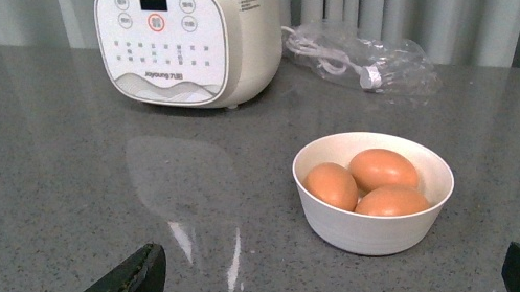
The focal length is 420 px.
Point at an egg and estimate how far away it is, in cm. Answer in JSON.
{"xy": [330, 182], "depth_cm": 30.8}
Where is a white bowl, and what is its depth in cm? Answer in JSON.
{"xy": [360, 234], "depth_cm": 28.0}
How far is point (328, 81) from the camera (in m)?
0.62
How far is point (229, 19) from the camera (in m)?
0.43
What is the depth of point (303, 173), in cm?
32.8
